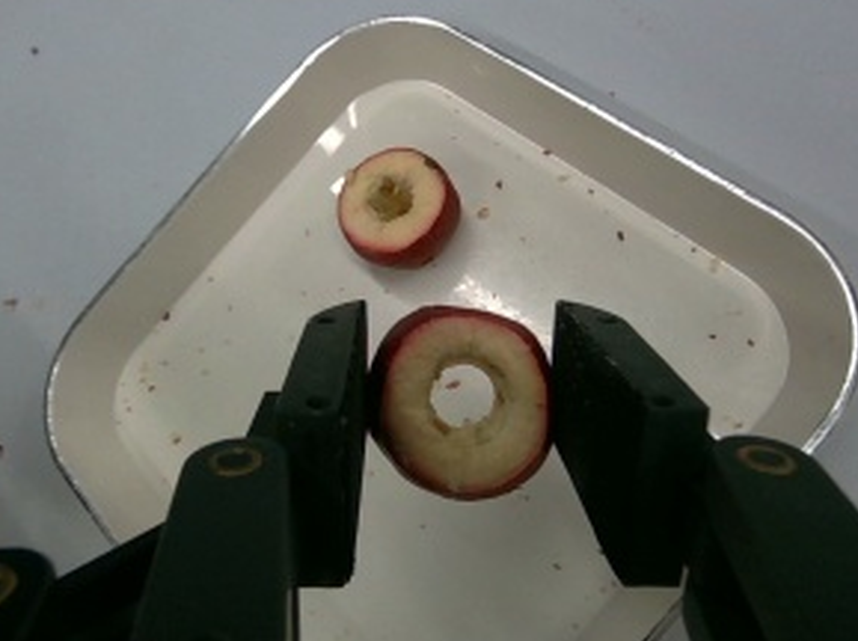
Question: What does the fruit slice seen at <470, 458> measure across?
Answer: 2.1cm

Question: How far away does the tray sit from the point where this was shot?
Answer: 15.5cm

